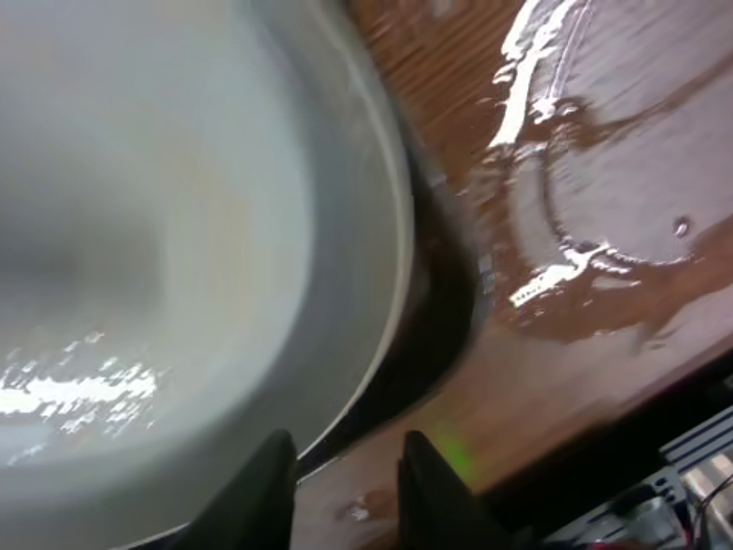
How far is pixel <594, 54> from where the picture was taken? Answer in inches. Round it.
5 in
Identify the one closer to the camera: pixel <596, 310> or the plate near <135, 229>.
the plate near <135, 229>
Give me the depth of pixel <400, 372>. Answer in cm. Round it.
16 cm
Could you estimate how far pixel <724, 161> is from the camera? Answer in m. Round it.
0.17 m
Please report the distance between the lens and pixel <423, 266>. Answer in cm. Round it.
14 cm
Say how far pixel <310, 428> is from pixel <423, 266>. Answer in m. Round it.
0.06 m
